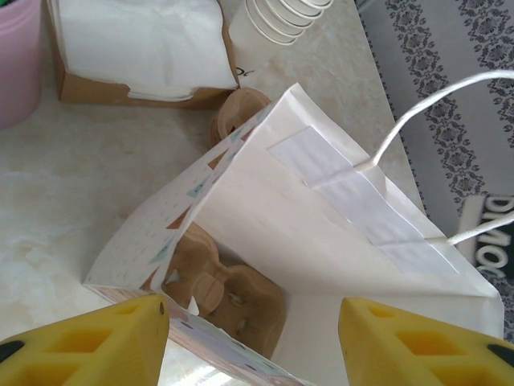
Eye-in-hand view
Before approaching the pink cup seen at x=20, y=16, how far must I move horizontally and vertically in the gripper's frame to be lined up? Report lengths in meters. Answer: left: 0.154 m and up: 0.087 m
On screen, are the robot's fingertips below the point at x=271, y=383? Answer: no
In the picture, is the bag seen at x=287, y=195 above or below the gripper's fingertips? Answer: above
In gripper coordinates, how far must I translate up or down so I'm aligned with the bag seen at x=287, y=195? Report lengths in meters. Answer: down: 0.031 m
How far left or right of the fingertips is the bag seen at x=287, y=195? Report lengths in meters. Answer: right: 0.025 m
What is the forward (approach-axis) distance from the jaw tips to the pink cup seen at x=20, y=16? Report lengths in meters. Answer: approximately 0.167 m
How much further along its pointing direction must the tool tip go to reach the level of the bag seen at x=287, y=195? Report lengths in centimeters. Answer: approximately 14.3 cm
